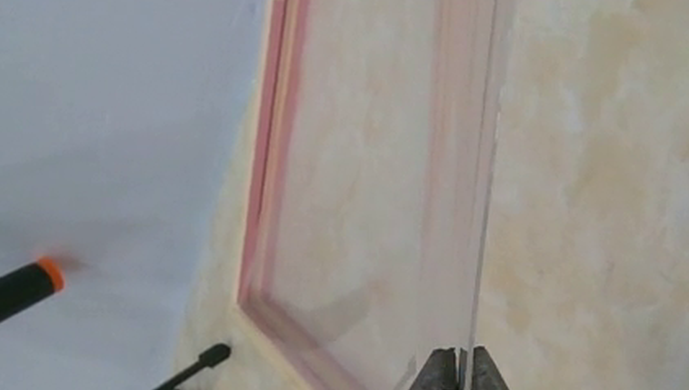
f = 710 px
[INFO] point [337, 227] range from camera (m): 0.404
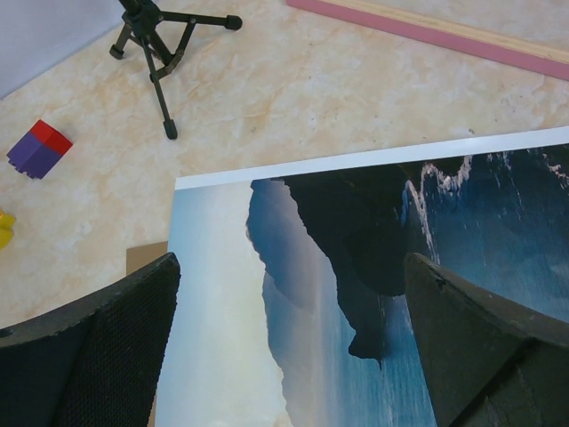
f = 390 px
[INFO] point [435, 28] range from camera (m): 0.411
